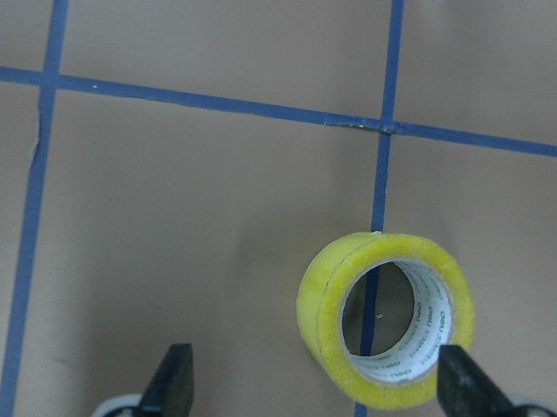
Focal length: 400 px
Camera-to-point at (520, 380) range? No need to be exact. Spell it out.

Thirty-three centimetres

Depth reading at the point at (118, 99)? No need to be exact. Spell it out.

Twenty-eight centimetres

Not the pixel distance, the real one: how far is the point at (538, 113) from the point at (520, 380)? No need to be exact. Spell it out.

Twenty-two centimetres

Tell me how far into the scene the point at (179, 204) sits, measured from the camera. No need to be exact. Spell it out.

Twenty-eight centimetres

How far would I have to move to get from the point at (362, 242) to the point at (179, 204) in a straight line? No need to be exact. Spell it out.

Thirteen centimetres

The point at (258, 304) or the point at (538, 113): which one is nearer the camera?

The point at (258, 304)

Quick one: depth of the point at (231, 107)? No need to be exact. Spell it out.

Twenty-nine centimetres

